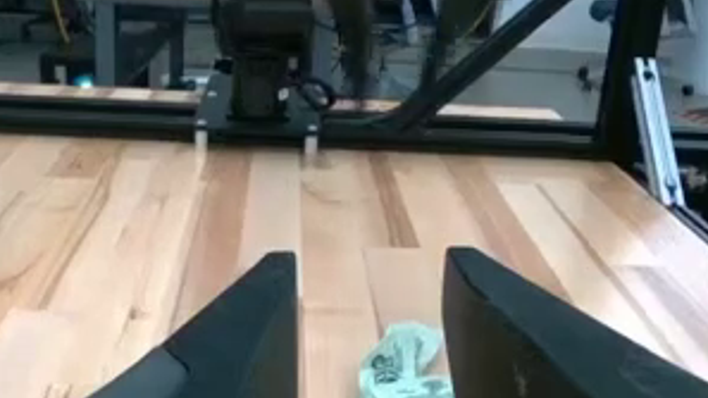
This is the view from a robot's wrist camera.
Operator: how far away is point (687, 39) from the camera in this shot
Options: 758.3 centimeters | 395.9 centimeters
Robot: 395.9 centimeters
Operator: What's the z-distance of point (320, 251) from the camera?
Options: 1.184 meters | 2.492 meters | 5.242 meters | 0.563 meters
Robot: 0.563 meters
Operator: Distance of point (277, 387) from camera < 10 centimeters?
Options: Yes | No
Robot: Yes
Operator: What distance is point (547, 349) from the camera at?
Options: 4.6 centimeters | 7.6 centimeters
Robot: 7.6 centimeters
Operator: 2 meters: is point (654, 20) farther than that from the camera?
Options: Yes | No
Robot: No
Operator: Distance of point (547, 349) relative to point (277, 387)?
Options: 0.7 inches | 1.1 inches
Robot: 1.1 inches
